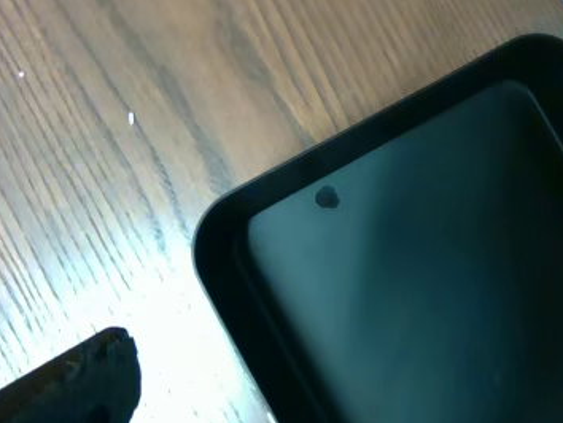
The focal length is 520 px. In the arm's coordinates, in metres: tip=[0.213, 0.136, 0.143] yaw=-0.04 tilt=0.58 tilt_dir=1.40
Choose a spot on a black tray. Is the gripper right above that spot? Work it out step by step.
Black tray: pixel (411, 264)
Going straight down, the gripper lands at: (323, 279)
Error right in the picture ~ 0.043 m
Error up in the picture ~ 0.007 m
Picture right, in the arm's axes = (cos(yaw), sin(yaw)) = (cos(-0.04), sin(-0.04)) = (0.999, -0.040)
Picture up, in the arm's axes = (-sin(yaw), cos(yaw)) = (0.040, 0.999)
Move = error right * picture right + error up * picture up = 0.043 * (0.999, -0.040) + 0.007 * (0.040, 0.999) = (0.043, 0.005) m
Target = tip + move = (0.213, 0.136) + (0.043, 0.005) = (0.256, 0.141) m
Distance to move = sqrt(0.043**2 + 0.005**2) = 0.043 m
Lined up (within 0.02 m)? 0.043 >= 0.02, so no
